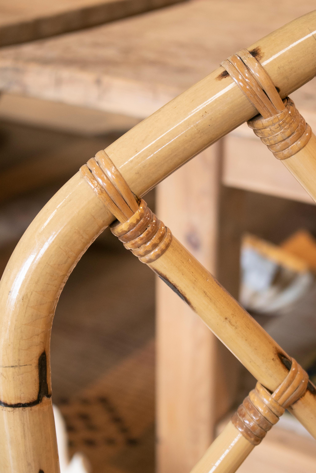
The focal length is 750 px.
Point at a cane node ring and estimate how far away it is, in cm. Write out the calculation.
Location: (127, 211)
Edge pixels: (91, 159), (158, 256)
Span in the image = sqrt((158 - 91)^2 + (256 - 159)^2) = 118 px
True span: about 6.5 cm
Distance = focal length * true span / span in the image = 750 * 6.5 / 118 = 41.3 cm
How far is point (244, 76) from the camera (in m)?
0.402
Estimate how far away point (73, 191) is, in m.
0.404
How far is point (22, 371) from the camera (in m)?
0.423
